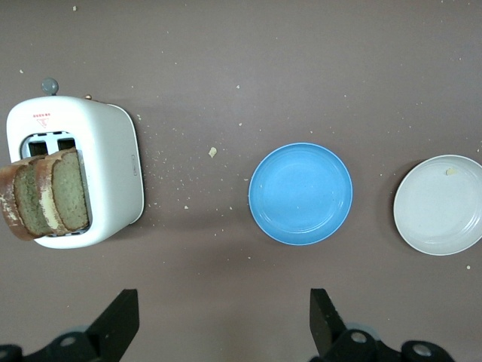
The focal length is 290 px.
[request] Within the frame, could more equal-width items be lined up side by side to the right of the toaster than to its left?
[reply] yes
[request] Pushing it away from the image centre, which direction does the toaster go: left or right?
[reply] left
